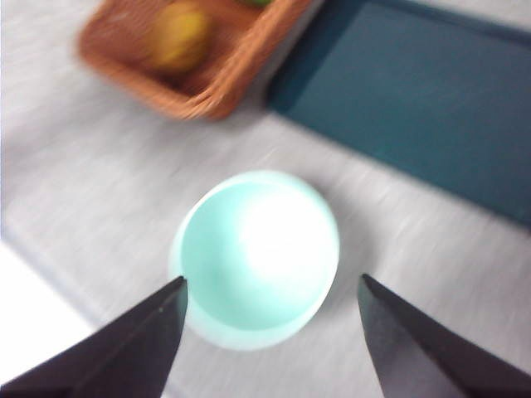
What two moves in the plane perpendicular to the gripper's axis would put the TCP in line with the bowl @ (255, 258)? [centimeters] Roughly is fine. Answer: The in-plane displacement from the gripper axis to the bowl @ (255, 258) amounts to 2 cm left and 9 cm down.
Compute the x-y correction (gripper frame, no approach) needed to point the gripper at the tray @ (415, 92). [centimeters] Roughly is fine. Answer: The sideways and vertical offset from the gripper's axis to the tray @ (415, 92) is 12 cm right and 4 cm up.
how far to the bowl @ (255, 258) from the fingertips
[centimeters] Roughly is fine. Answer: approx 20 cm
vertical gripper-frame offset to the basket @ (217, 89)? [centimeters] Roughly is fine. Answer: Go 4 cm up.
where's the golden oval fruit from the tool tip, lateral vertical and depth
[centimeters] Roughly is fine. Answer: The fingertips need to go 9 cm left, 9 cm up and 28 cm forward.
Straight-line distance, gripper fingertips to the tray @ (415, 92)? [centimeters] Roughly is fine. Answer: roughly 26 cm
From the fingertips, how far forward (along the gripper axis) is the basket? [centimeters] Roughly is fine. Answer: Approx. 22 cm.
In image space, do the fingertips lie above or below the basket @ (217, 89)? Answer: In the photo, the fingertips are below the basket @ (217, 89).
